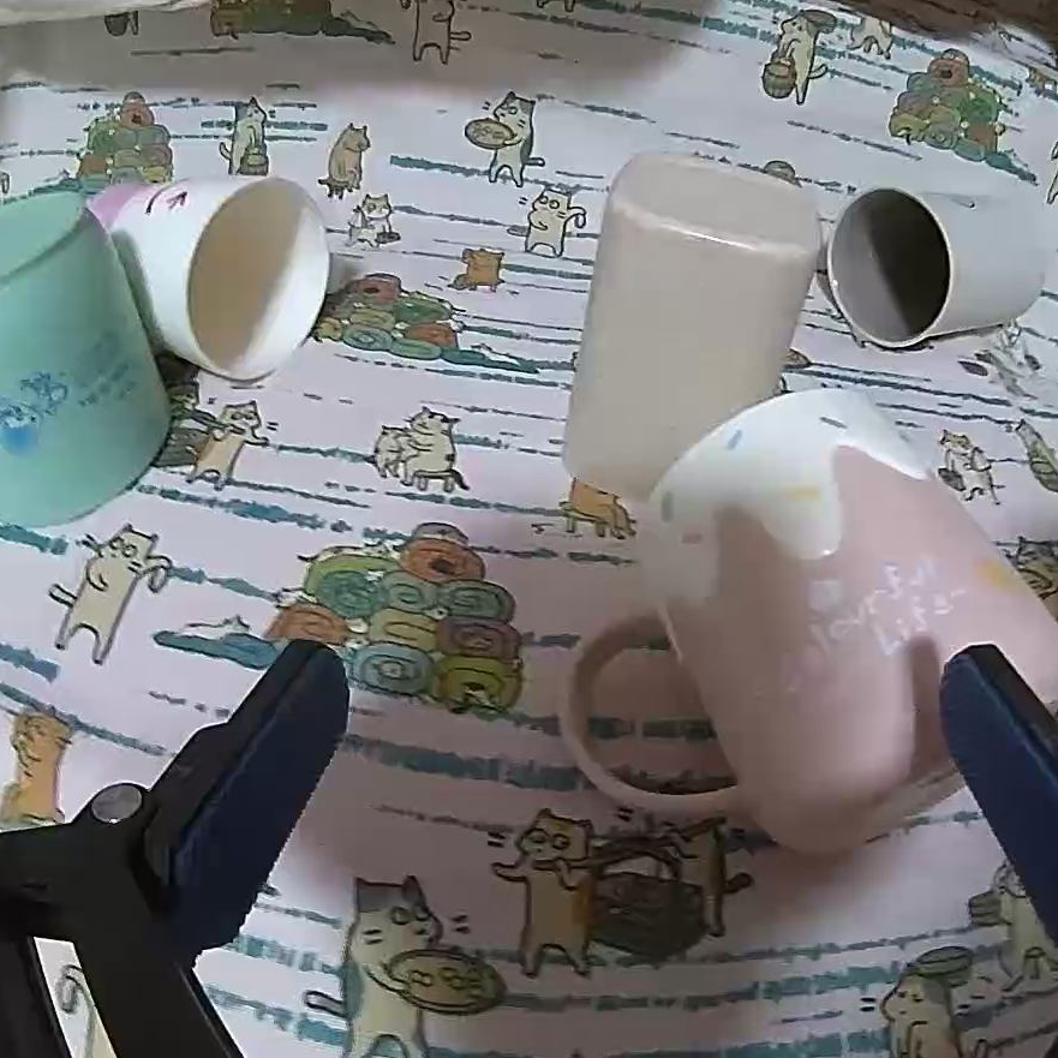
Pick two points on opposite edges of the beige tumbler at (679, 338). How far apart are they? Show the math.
Physical size ≈ 6.3 cm
Edge pixels: (584, 315), (785, 364)
Apparent size = √((785 - 584)² + (364 - 315)²) = 207 px
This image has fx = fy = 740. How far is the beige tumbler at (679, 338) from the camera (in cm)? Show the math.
Depth = focal length · physical size / apparent size = 740 · 6.3 / 207 = 22.5 cm
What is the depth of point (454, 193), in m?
0.39
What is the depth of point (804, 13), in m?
0.34
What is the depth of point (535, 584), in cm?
22.2
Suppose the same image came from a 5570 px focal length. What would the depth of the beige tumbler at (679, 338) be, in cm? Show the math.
Depth = focal length · physical size / apparent size = 5570 · 6.3 / 207 = 169.5 cm
